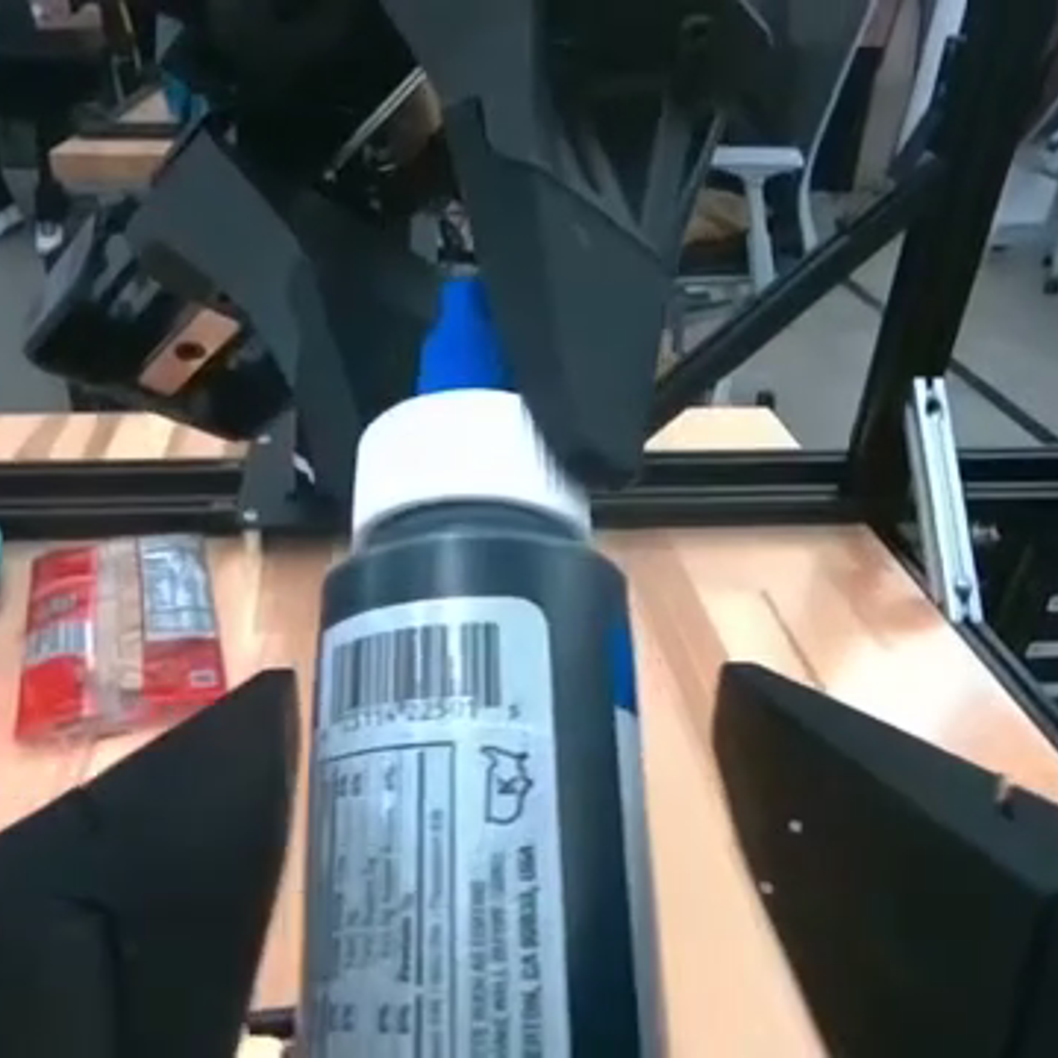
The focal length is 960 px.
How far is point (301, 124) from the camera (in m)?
0.162
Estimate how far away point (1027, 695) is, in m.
0.512
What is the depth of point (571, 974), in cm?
7.8
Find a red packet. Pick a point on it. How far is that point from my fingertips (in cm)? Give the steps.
Where the fingertips would meet: at (521, 706), depth: about 11.0 cm
Red packet: at (121, 624), depth: about 52.9 cm
Ahead = object depth - fingertip depth = 52.9 - 11.0 = 41.9 cm
Right of the fingertips: about -18.3 cm
Down from the fingertips: about 2.8 cm
Distance = sqrt(ahead^2 + right^2 + down^2) = sqrt(41.9^2 + (-18.3)^2 + 2.8^2) = 45.8 cm
